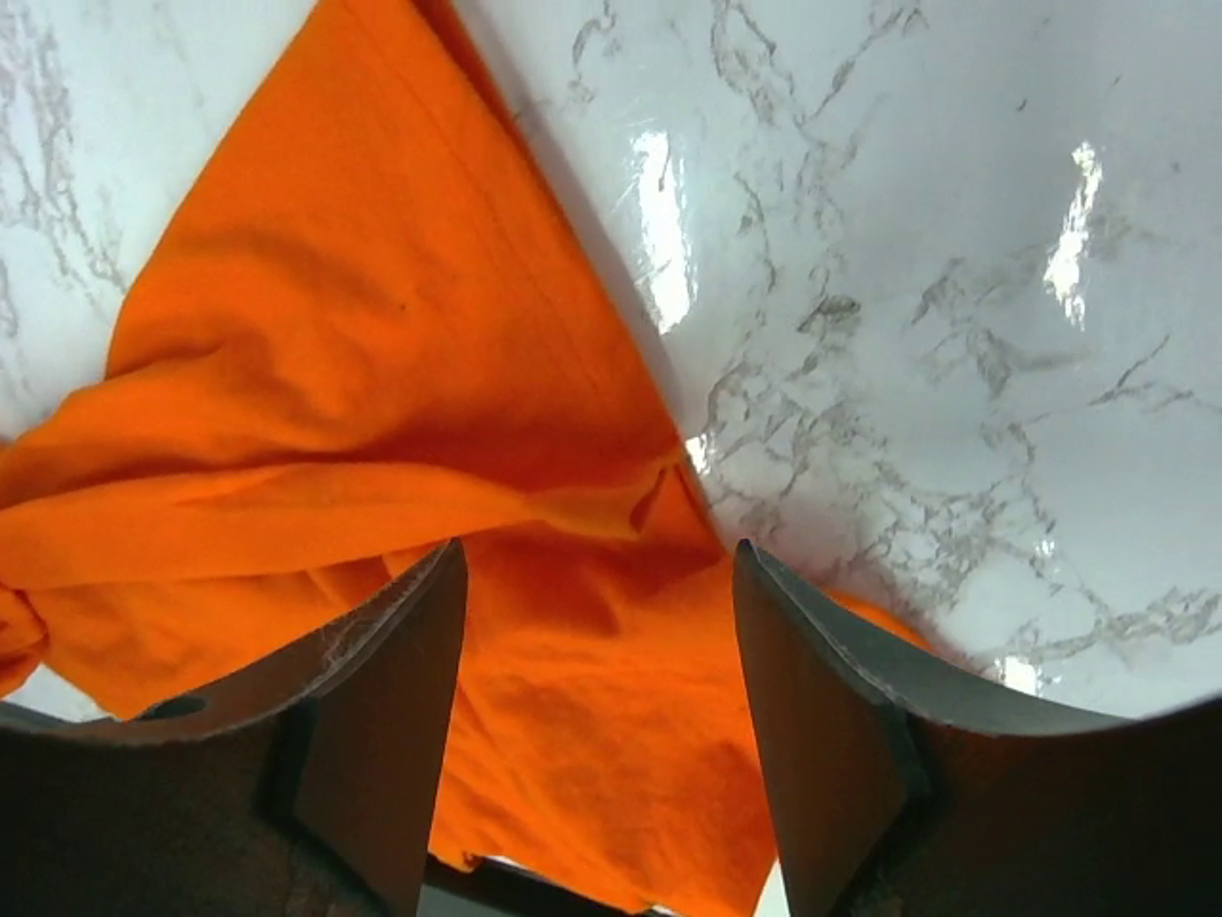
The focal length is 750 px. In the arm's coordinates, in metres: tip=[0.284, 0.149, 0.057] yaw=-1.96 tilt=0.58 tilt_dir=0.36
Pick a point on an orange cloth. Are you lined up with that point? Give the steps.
Orange cloth: at (375, 362)
Going straight down, the gripper lands at: (625, 529)
Gap right in the picture ≈ -0.084 m
Gap up in the picture ≈ 0.018 m
Picture right, in the arm's axes = (cos(yaw), sin(yaw)) = (cos(-1.96), sin(-1.96)) = (-0.379, -0.925)
Picture up, in the arm's axes = (-sin(yaw), cos(yaw)) = (0.925, -0.379)
Move = gap right × picture right + gap up × picture up = -0.084 × (-0.379, -0.925) + 0.018 × (0.925, -0.379) = (0.048, 0.071) m
Target = tip + move = (0.284, 0.149) + (0.048, 0.071) = (0.332, 0.220) m
Distance to move = √(0.048² + 0.071²) = 0.086 m
Lined up (within 0.02 m)? 0.086 ≥ 0.02, so no
